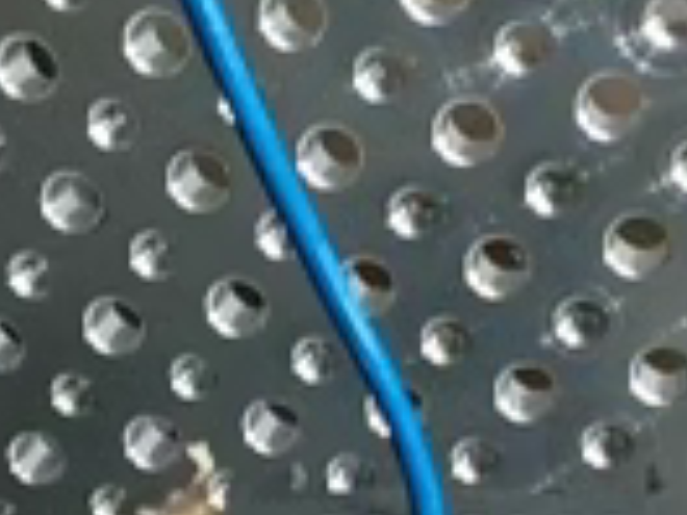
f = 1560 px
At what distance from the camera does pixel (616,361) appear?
0.222 m
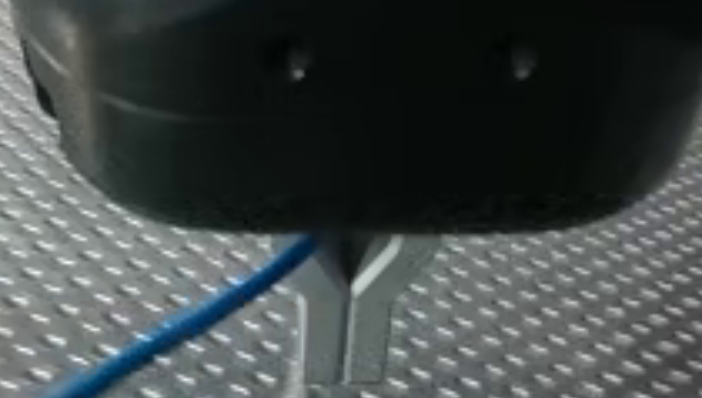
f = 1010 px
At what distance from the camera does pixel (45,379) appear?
0.349 m
